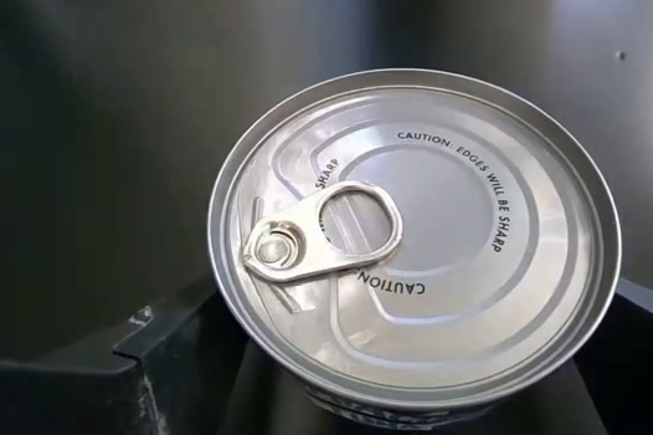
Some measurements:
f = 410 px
1. Say how far the tool tip is from the silver-topped can seen at <412, 238>. (in meters) Tell me briefly.
0.027 metres, roughly.
